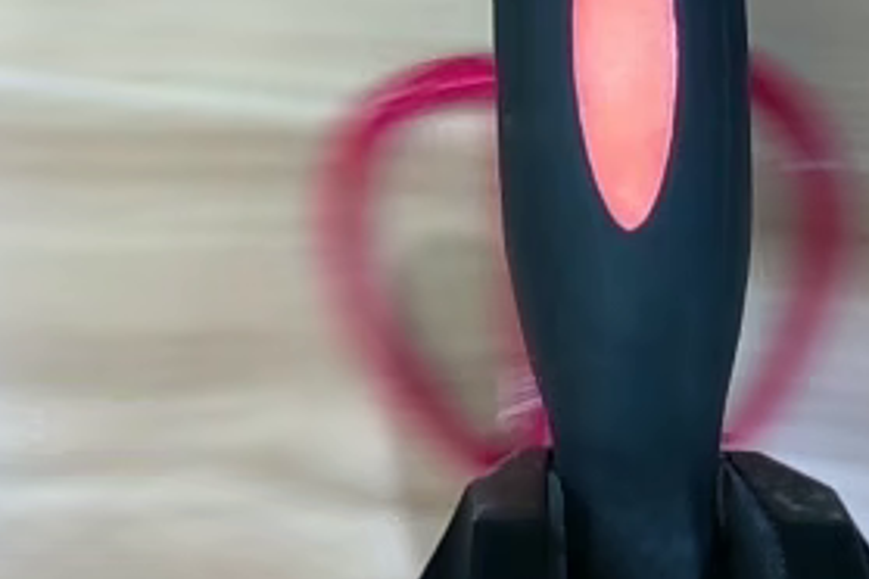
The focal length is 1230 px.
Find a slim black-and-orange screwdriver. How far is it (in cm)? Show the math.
Pixel: (624, 147)
Endpoints: (524, 334), (739, 326)
Size in the image = √((739 - 524)² + (334 - 326)²) = 215 px
Actual size ≈ 2.0 cm
Depth = focal length × actual size / size in the image = 1230 × 2.0 / 215 = 11.4 cm
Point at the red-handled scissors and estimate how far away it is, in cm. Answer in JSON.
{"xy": [347, 278], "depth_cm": 23.1}
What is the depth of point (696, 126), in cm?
10.9
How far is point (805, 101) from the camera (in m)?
0.241
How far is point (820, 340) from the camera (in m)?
0.232
